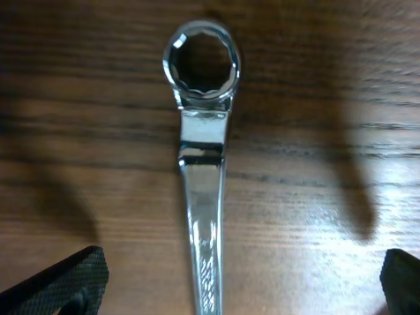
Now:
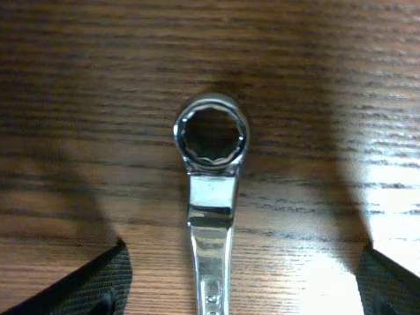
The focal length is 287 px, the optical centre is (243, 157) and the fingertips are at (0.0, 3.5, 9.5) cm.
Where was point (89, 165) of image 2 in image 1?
[79, 105]
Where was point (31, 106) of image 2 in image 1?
[13, 38]
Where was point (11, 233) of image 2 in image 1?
[1, 180]
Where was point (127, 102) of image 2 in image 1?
[115, 34]
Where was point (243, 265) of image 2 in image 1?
[236, 212]
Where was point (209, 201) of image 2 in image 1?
[201, 136]
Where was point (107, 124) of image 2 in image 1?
[95, 59]
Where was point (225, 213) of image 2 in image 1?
[217, 149]
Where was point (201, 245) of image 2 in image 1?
[193, 186]
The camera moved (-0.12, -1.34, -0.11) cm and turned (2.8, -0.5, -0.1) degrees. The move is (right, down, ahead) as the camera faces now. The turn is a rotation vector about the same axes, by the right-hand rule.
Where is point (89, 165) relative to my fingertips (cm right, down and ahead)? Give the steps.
Same point in image 1: (79, 105)
Lens distortion: small
Without the rotation = (79, 105) rotated by (-2.8, 0.5, 0.1) degrees = (84, 119)
Disparity in y = 119 − 165 = -46 px
Pixels from centre = 119 − 157 = -38 px
Depth = (focal length × move down − pixels from centre × move ahead) ÷ disparity = (287 × (-1.34) − (-38) × (-0.11)) ÷ (-46) = (-384.58 − 4.18) ÷ (-46) = -388.76 ÷ (-46) = 8.5 cm
Right of the camera = (x − centre x) × depth ÷ focal length = (89 − 243) × 8.5 ÷ 287 = -4.6 cm
Down from the camera = (y − centre y) × depth ÷ focal length = (165 − 157) × 8.5 ÷ 287 = 0.2 cm
Offset = (right, down, depth) − fingertips = (-4.6, 0.2, 8.5) − (0.0, 3.5, 9.5) = (-4.6, -3.3, -1.0) cm
Between the fingers? no
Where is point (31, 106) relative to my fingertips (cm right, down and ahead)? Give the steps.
Same point in image 1: (13, 38)
Lens distortion: small
Without the rotation = (13, 38) rotated by (-2.8, 0.5, 0.1) degrees = (22, 54)
Disparity in y = 54 − 106 = -52 px
Pixels from centre = 54 − 157 = -103 px
Depth = (focal length × move down − pixels from centre × move ahead) ÷ disparity = (287 × (-1.34) − (-103) × (-0.11)) ÷ (-52) = (-384.58 − 11.33) ÷ (-52) = -395.91 ÷ (-52) = 7.6 cm
Right of the camera = (x − centre x) × depth ÷ focal length = (31 − 243) × 7.6 ÷ 287 = -5.6 cm
Down from the camera = (y − centre y) × depth ÷ focal length = (106 − 157) × 7.6 ÷ 287 = -1.4 cm
Offset = (right, down, depth) − fingertips = (-5.6, -1.4, 7.6) − (0.0, 3.5, 9.5) = (-5.6, -4.9, -1.9) cm
Between the fingers? no
